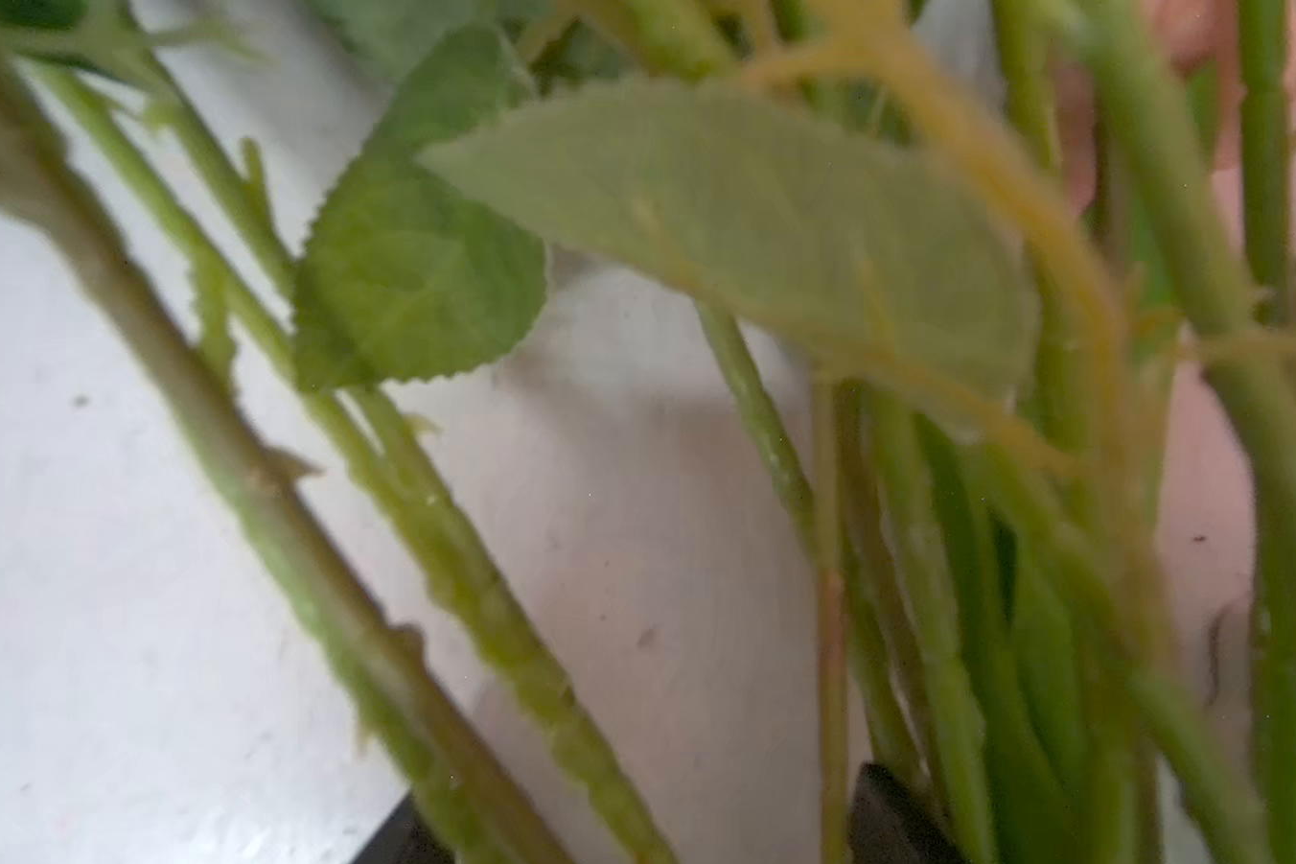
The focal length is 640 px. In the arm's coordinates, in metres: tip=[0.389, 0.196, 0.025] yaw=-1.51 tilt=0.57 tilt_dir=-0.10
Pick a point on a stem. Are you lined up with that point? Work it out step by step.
Stem: pixel (836, 779)
Going straight down, the gripper lands at: (647, 775)
Error right in the image ≈ 0.031 m
Error up in the image ≈ -0.001 m
Image right, in the arm's axes = (cos(yaw), sin(yaw)) = (cos(-1.51), sin(-1.51)) = (0.061, -0.998)
Image up, in the arm's axes = (-sin(yaw), cos(yaw)) = (0.998, 0.061)
Move = error right × image right + error up × image up = 0.031 × (0.061, -0.998) + (-0.001) × (0.998, 0.061) = (0.001, -0.031) m
Target = tip + move = (0.389, 0.196) + (0.001, -0.031) = (0.390, 0.165) m
Length of the move = √(0.001² + (-0.031)²) = 0.031 m
Lined up (within 0.02 m)? 0.031 ≥ 0.02, so no
